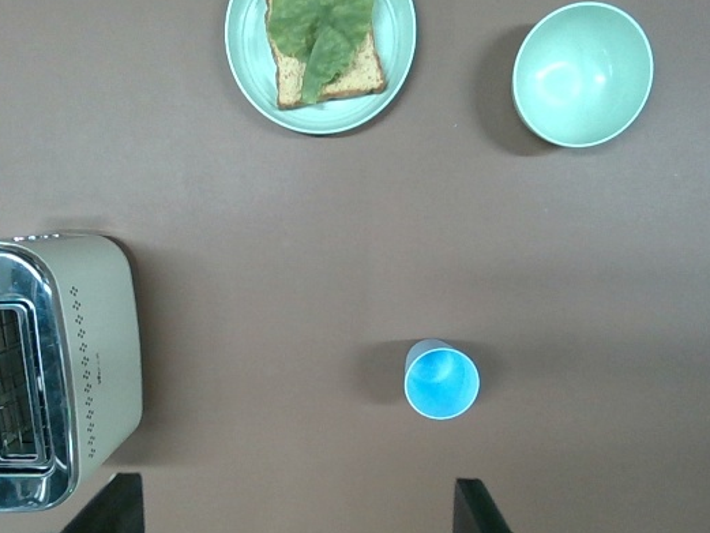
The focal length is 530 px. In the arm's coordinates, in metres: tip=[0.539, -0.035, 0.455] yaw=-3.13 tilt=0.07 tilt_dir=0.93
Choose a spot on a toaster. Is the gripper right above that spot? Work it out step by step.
Toaster: pixel (42, 308)
Spot straight below the gripper: (340, 304)
Error right in the picture ≈ -0.253 m
Error up in the picture ≈ 0.023 m
Picture right, in the arm's axes = (cos(yaw), sin(yaw)) = (cos(-3.13), sin(-3.13)) = (-1.000, -0.012)
Picture up, in the arm's axes = (-sin(yaw), cos(yaw)) = (0.012, -1.000)
Move = error right × picture right + error up × picture up = -0.253 × (-1.000, -0.012) + 0.023 × (0.012, -1.000) = (0.253, -0.020) m
New position = tip + move = (0.539, -0.035) + (0.253, -0.020) = (0.792, -0.055) m
Length of the move = √(0.253² + (-0.020)²) = 0.254 m
Lined up (within 0.02 m)? 0.254 ≥ 0.02, so no
